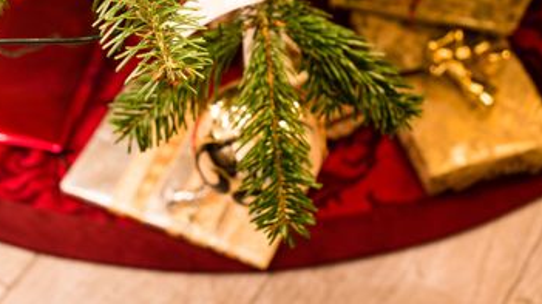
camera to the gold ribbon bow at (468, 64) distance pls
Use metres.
It's 1.082 m away.
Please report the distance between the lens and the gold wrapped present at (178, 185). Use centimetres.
104.4 cm.
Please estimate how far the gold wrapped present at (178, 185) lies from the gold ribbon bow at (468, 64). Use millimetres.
roughly 302 mm
